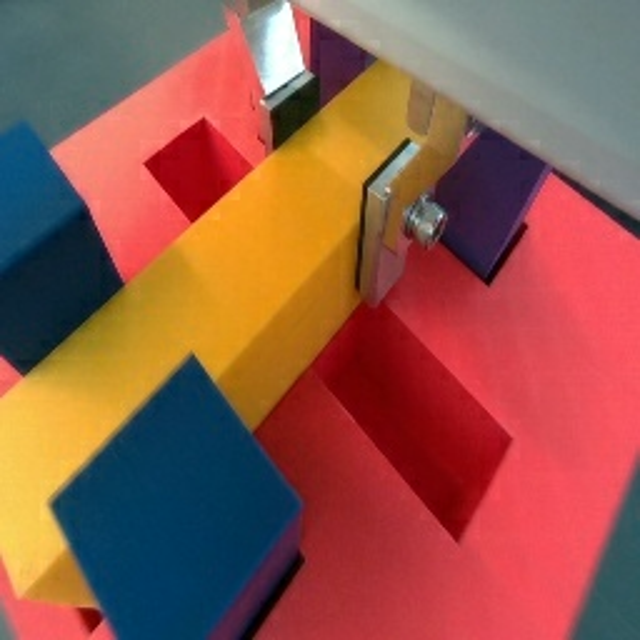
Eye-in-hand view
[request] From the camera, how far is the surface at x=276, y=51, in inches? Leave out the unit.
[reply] 4.9
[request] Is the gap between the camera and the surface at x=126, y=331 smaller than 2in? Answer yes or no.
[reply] no
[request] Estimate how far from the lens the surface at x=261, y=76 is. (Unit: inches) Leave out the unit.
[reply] 4.8
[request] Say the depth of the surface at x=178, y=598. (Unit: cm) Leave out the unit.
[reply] 6.0
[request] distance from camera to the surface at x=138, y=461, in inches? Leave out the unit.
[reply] 2.7
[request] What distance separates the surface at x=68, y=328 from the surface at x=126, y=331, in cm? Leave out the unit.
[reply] 1.6
